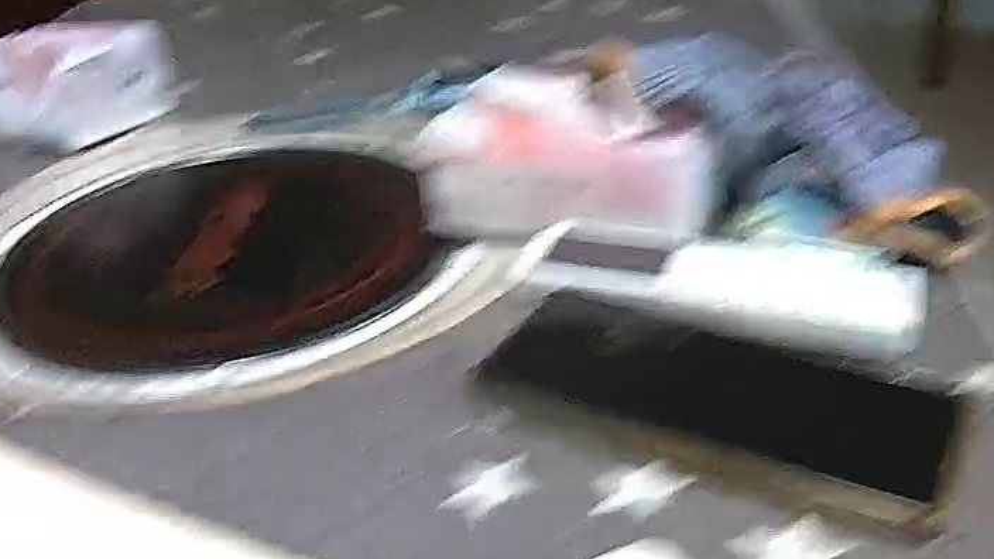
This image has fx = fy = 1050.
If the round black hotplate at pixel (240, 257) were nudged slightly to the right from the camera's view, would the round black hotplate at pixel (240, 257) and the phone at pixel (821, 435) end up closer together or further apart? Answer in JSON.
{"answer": "closer together"}
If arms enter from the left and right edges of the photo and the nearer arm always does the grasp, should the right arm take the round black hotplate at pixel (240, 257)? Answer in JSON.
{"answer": "no"}
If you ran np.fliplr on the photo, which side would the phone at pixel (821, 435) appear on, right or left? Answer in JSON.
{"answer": "left"}
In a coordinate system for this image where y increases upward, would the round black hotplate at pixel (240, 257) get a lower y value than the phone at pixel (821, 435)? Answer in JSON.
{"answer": "no"}
